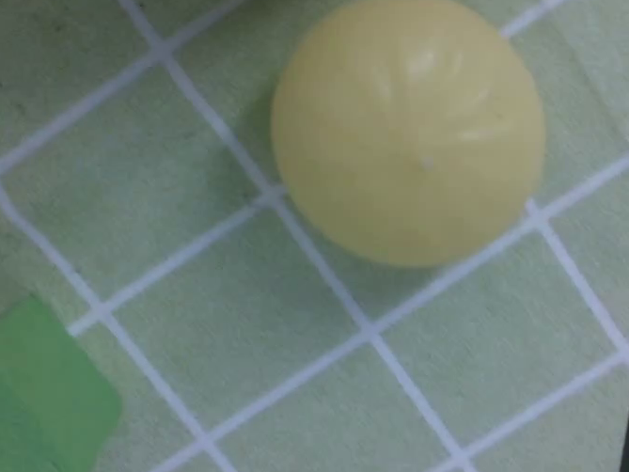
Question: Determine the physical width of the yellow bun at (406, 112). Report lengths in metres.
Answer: That'd be about 0.052 m.

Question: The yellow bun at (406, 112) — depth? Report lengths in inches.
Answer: The depth is 6.1 in.

